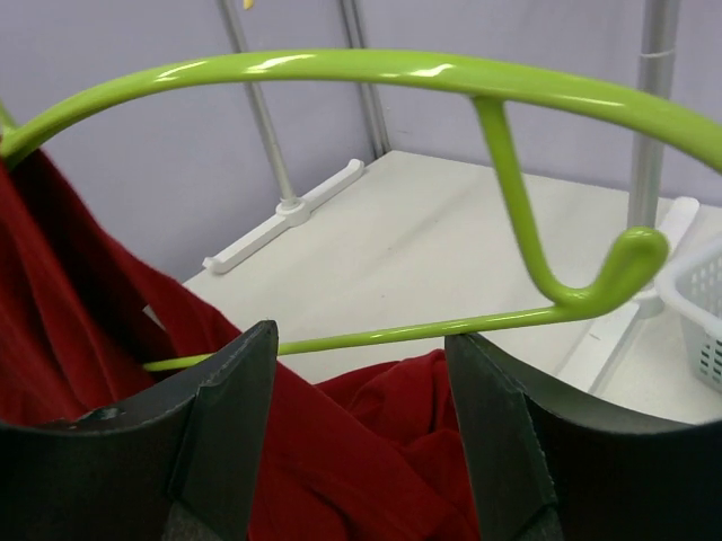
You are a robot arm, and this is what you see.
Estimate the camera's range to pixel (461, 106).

768 mm.

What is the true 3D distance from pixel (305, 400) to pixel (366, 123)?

780 mm.

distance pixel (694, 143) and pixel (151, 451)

104 mm.

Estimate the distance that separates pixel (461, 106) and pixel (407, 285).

376 mm.

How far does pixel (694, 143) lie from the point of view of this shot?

80 mm.

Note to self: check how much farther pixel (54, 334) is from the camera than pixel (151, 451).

106 mm.

